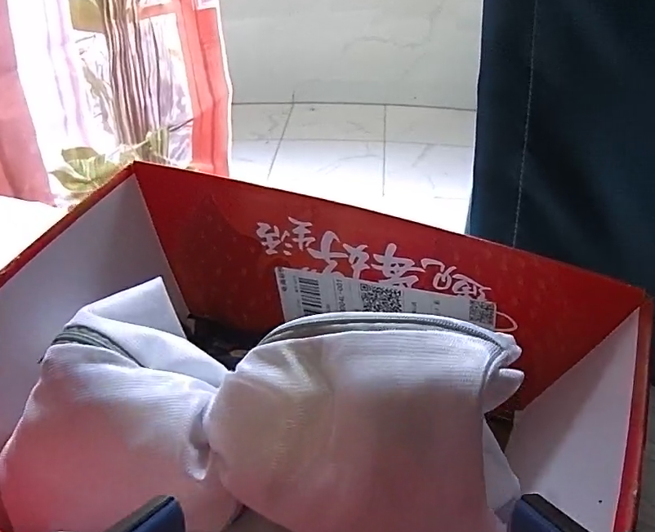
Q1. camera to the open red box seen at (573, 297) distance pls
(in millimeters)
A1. 283 millimeters

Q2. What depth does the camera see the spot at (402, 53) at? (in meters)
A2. 1.899 meters

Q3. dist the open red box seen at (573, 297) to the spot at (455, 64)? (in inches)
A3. 69.8 inches

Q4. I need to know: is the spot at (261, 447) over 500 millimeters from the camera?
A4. Nope

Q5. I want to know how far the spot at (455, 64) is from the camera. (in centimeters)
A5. 189.4 centimeters

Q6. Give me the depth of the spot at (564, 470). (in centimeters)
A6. 24.2 centimeters

